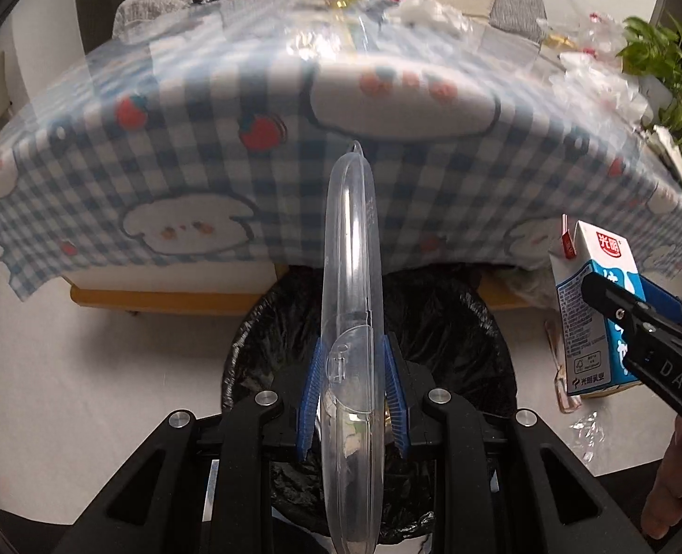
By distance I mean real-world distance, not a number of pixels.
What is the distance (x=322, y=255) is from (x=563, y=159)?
0.204 m

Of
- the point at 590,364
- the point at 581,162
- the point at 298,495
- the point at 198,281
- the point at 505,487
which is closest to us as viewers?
the point at 505,487

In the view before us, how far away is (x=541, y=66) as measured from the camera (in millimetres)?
258

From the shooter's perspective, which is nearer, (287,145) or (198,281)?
(287,145)

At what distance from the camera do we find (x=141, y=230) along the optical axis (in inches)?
7.57

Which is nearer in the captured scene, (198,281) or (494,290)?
(198,281)

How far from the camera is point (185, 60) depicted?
117mm

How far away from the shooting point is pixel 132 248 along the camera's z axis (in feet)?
0.694

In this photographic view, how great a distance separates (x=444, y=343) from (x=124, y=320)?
2.014ft

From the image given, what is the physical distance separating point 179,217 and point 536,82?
0.325 metres

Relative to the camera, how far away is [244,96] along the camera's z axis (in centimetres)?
11.4

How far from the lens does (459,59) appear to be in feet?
0.490

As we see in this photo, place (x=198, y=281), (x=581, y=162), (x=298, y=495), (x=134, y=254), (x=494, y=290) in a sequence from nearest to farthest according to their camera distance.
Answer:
1. (x=581, y=162)
2. (x=298, y=495)
3. (x=134, y=254)
4. (x=198, y=281)
5. (x=494, y=290)

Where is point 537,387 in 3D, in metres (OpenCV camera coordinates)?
(0.429, 0.245, 0.492)

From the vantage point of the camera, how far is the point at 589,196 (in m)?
0.172

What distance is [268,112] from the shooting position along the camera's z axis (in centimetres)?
12.4

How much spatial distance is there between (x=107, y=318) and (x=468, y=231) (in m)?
0.692

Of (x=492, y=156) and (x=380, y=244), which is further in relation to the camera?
(x=380, y=244)

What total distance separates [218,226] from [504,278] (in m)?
0.395

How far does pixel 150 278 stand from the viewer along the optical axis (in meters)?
0.324

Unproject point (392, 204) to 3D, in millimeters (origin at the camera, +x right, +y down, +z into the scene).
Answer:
(35, -49, 188)

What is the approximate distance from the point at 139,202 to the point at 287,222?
0.114 m

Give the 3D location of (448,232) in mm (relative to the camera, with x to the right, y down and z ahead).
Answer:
(85, -36, 217)
